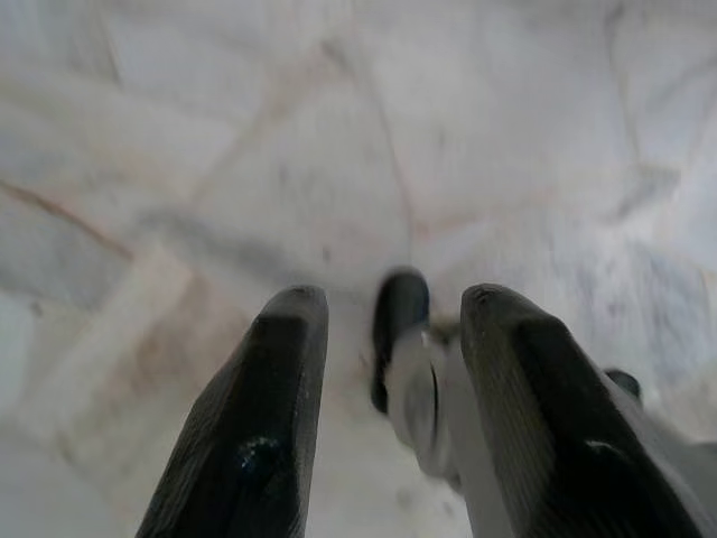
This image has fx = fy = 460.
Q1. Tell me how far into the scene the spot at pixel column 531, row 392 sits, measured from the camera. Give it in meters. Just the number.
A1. 0.063

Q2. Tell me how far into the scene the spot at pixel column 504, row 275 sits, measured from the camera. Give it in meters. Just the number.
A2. 0.630

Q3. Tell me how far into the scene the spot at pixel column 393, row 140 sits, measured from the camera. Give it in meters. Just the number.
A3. 0.623

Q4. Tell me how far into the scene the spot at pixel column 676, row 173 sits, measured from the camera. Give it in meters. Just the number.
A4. 0.634

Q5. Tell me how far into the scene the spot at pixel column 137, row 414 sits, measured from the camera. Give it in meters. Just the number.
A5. 0.649

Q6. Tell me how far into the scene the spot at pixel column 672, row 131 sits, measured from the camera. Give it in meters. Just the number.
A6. 0.632

